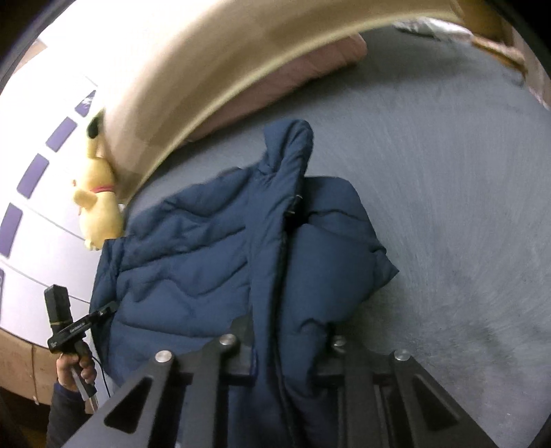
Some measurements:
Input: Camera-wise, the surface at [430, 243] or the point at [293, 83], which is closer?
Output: The surface at [430, 243]
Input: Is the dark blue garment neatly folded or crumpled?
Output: It is crumpled and bunched up.
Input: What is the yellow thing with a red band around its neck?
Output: It is a plush toy.
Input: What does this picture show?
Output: A dark blue garment lies bunched up on a grey fabric surface in front of a gripper, with a yellow plush toy and a hand holding a black device off to the left.
